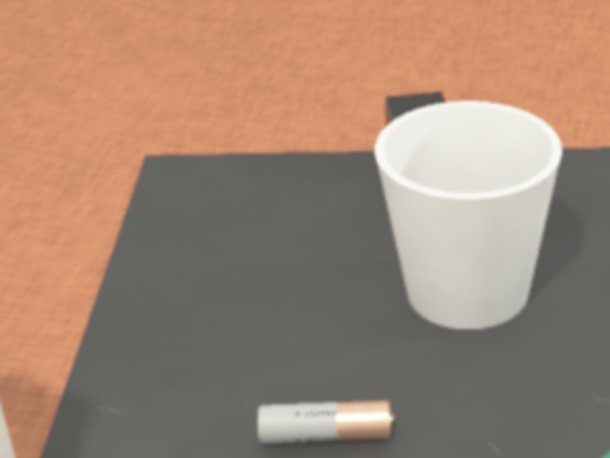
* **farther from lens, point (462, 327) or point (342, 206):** Point (342, 206)
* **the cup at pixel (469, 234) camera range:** 50.0 centimeters
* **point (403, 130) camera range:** 54.1 centimeters
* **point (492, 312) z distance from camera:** 53.3 centimeters
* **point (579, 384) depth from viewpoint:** 50.4 centimeters
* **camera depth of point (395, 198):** 51.1 centimeters
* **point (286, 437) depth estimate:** 48.4 centimeters
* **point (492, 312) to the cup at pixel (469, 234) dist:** 5.0 centimeters
